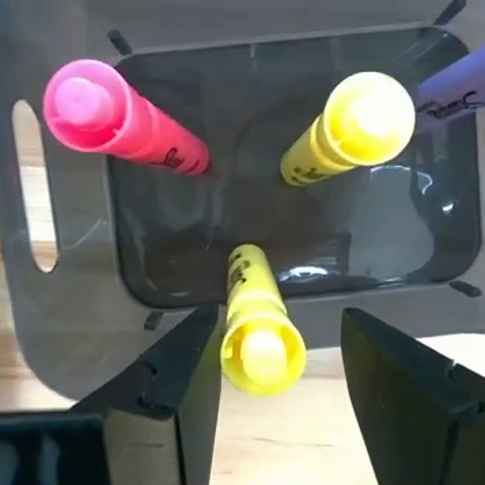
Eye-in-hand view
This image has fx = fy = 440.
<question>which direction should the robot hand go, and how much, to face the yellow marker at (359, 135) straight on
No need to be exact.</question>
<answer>I'd say 1 cm right and 5 cm up.</answer>
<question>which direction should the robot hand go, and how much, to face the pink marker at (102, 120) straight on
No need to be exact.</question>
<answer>I'd say 4 cm left and 5 cm up.</answer>
